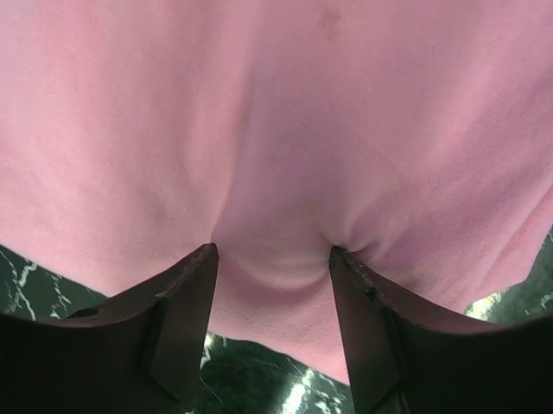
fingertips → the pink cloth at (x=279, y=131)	5 cm.
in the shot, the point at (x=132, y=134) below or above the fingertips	Above.
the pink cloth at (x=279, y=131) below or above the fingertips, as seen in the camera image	Above.
